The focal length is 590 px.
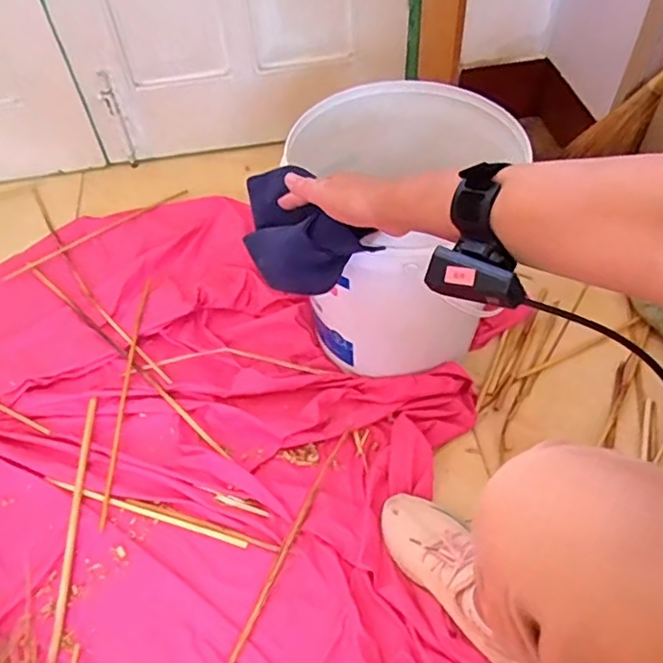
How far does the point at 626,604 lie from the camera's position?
0.266 m

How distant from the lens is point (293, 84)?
1.097 m

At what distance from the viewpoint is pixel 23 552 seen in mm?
732

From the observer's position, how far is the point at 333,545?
710 mm

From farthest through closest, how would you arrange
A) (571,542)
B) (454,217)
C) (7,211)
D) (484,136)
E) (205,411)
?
(7,211)
(205,411)
(484,136)
(454,217)
(571,542)

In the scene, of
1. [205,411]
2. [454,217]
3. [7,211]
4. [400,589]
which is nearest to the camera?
[454,217]

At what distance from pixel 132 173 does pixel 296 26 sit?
427 mm

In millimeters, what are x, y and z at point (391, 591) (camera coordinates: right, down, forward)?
(69, 300, 677)

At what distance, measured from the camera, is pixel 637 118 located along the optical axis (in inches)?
35.78

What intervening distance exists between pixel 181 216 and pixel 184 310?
224 millimetres

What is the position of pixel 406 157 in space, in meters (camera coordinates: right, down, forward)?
(0.099, -0.229, 0.770)

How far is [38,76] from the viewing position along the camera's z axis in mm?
1029

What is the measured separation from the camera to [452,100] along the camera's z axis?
2.407ft

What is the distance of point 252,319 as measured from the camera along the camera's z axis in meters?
0.940

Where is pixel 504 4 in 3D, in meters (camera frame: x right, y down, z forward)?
(0.307, -0.579, 1.037)

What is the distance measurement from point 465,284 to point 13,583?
25.76 inches

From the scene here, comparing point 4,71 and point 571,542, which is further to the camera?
point 4,71

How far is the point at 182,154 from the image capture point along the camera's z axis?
1.161 metres

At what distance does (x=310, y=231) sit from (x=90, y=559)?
0.495 meters

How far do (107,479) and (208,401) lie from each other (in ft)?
0.551

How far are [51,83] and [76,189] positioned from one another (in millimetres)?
198

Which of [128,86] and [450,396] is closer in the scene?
[450,396]

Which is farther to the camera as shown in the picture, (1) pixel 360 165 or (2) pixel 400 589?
(1) pixel 360 165
